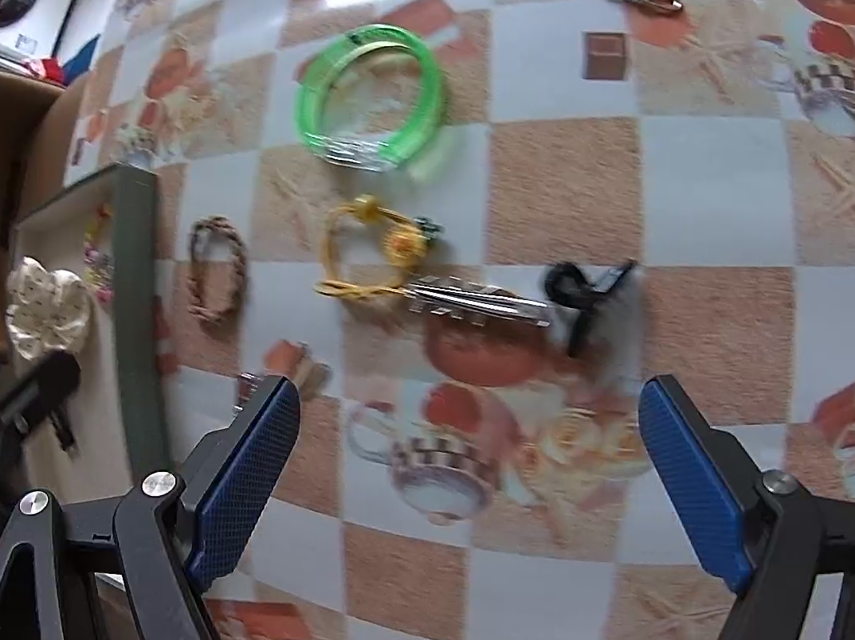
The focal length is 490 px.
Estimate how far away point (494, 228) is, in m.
0.20
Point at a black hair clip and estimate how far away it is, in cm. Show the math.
Pixel: (566, 286)
Opposite edges: (545, 273), (598, 306)
Span in the image = √((598 − 545)² + (306 − 273)²) = 62 px
Actual span ≈ 2.3 cm
Distance = focal length × actual span / span in the image = 490 × 2.3 / 62 = 18.2 cm
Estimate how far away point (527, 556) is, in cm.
17.8
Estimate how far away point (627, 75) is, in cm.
19.2
